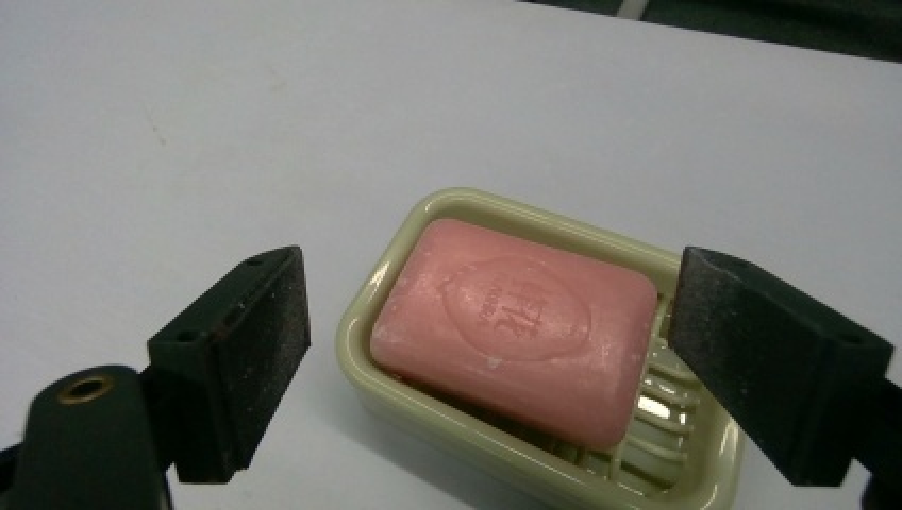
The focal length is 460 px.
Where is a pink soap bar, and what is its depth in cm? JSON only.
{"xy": [511, 326], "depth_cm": 13.3}
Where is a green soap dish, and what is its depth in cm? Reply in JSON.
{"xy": [669, 468], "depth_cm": 13.1}
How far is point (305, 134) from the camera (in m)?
0.248
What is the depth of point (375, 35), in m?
0.291
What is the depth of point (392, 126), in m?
0.246
